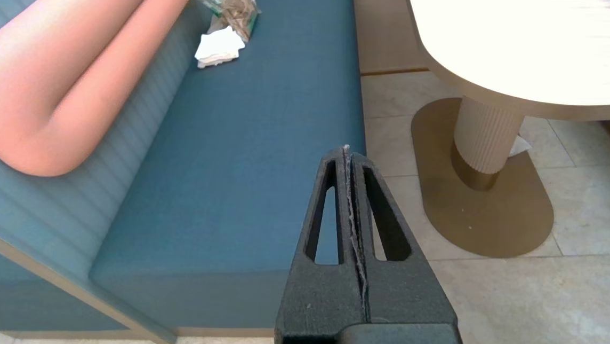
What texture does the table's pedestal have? The pedestal has vertical ridges running along it.
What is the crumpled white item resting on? It is resting on the blue bench seat.
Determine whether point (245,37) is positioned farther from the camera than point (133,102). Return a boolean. True
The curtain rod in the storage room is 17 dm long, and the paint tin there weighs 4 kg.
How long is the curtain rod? The curtain rod is 17 dm long.
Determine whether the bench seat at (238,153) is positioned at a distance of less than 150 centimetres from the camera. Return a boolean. True
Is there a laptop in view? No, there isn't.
